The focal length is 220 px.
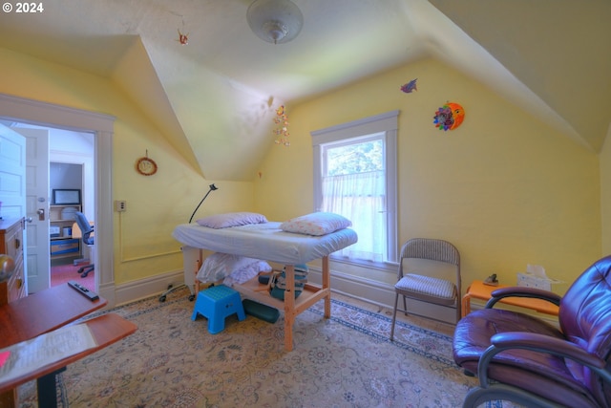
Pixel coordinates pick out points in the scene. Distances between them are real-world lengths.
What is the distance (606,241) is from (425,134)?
59.9 inches

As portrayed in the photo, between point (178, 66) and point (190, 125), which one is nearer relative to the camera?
point (178, 66)

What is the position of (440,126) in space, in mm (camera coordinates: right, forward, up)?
(1351, 2229, 773)

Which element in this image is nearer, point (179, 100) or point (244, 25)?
point (244, 25)

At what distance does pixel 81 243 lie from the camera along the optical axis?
4707 mm

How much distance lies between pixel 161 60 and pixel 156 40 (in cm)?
17

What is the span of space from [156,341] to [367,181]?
2.66 metres

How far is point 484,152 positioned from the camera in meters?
2.03

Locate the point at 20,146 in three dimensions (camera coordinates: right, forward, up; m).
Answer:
(-3.15, 2.46, 0.63)

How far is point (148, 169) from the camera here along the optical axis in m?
2.81

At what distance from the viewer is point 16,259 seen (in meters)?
1.45

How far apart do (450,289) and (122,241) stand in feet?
11.4

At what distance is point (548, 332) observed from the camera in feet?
4.24

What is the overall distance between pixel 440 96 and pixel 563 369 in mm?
2184

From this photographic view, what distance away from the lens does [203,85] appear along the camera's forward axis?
2465 millimetres

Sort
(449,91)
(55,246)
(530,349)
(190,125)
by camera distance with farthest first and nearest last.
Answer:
(55,246), (190,125), (449,91), (530,349)

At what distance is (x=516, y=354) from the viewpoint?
1066 millimetres

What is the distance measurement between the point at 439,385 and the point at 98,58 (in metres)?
4.02

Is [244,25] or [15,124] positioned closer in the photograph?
[244,25]

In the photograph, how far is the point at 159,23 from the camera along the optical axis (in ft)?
5.88

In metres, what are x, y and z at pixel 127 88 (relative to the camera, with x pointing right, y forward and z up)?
(-2.05, 2.56, 1.33)

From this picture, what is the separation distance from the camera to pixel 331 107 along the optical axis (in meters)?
2.98

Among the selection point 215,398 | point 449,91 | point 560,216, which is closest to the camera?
point 215,398
